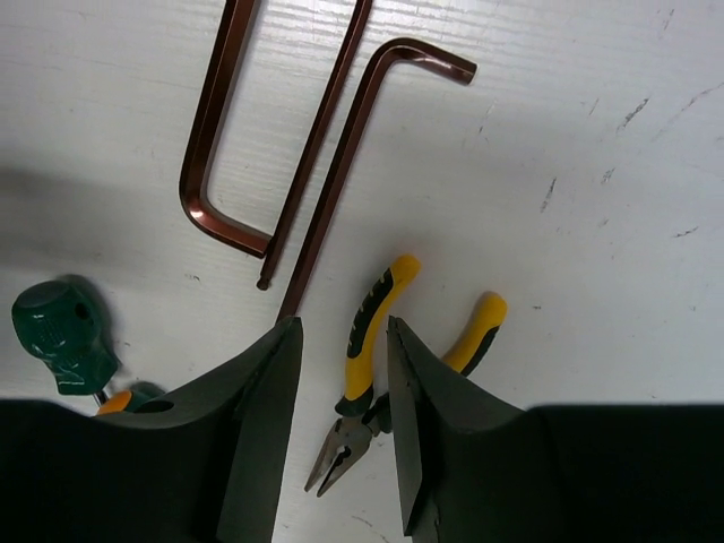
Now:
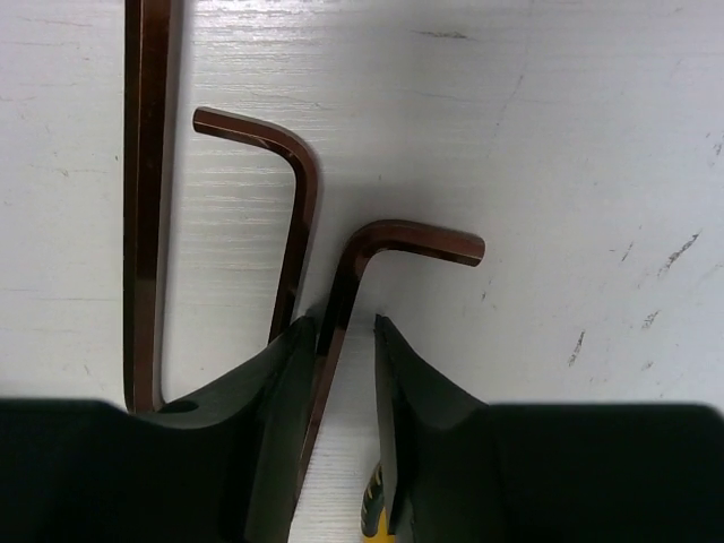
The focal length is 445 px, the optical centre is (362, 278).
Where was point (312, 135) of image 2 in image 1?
out of view
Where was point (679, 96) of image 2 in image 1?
out of view
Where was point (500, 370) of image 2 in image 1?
[485, 207]
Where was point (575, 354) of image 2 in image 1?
[546, 201]
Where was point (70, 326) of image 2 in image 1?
[151, 108]
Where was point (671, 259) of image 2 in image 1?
[627, 119]
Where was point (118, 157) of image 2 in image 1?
out of view
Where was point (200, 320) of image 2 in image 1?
[256, 118]
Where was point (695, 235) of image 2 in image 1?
[645, 99]
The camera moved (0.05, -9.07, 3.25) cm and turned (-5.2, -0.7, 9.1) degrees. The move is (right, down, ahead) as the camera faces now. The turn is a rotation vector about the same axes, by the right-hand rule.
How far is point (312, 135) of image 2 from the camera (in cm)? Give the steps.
Same point in image 1: out of view, so can't triangulate
Depth by eye ≈ 11.8 cm
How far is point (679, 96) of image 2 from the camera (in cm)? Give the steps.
Same point in image 1: out of view, so can't triangulate
Depth by eye ≈ 11.3 cm
